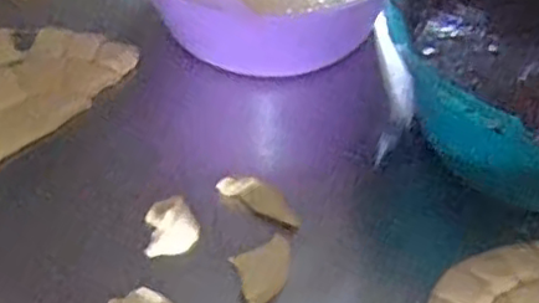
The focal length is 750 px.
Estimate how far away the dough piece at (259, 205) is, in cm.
61.9
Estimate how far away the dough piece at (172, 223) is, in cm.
60.3
